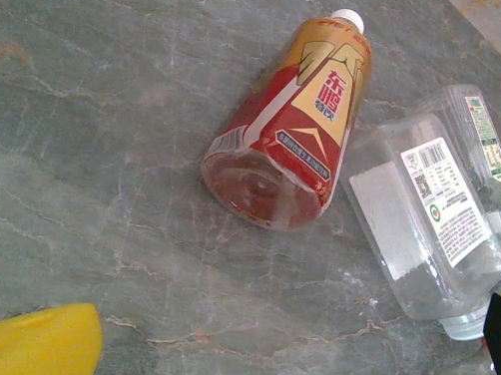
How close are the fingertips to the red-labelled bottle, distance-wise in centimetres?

12.4 cm

